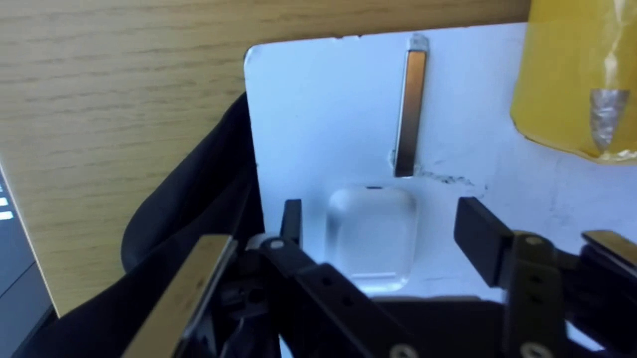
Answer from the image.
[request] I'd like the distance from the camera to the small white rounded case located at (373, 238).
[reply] 0.172 m
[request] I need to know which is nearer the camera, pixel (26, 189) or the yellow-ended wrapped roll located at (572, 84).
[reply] The yellow-ended wrapped roll located at (572, 84)
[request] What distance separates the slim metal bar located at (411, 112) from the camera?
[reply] 0.167 m
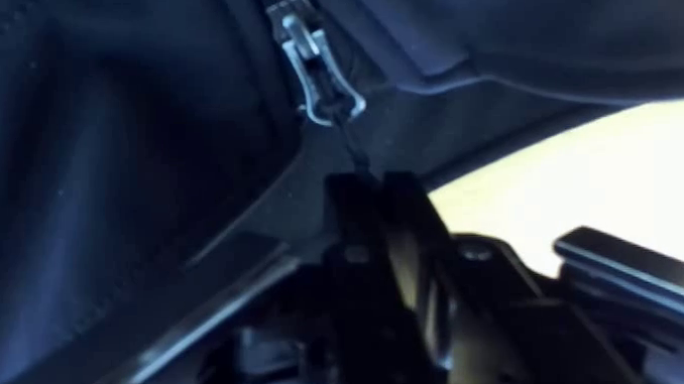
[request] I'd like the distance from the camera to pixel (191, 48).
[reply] 0.165 m
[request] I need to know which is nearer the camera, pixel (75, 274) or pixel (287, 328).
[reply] Pixel (287, 328)
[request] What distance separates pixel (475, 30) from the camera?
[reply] 0.165 m
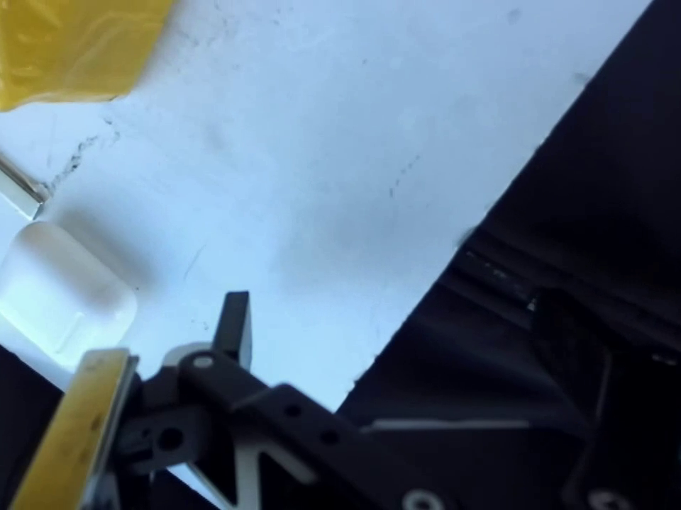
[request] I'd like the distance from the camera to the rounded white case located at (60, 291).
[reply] 0.177 m
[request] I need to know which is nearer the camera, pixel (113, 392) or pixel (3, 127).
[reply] Pixel (113, 392)
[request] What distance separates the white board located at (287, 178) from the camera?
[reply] 0.170 m
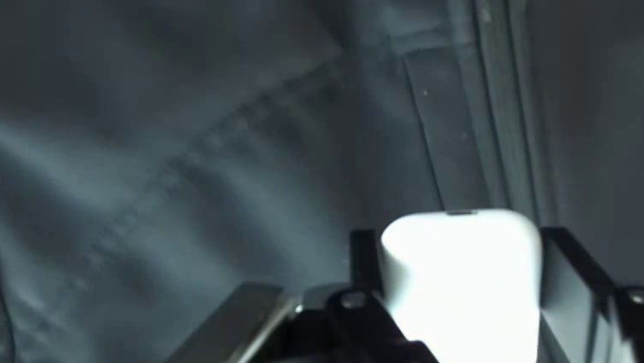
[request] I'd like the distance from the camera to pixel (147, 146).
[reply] 0.199 m
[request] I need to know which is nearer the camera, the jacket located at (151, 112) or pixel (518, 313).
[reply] Pixel (518, 313)
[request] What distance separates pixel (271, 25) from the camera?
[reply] 0.192 m
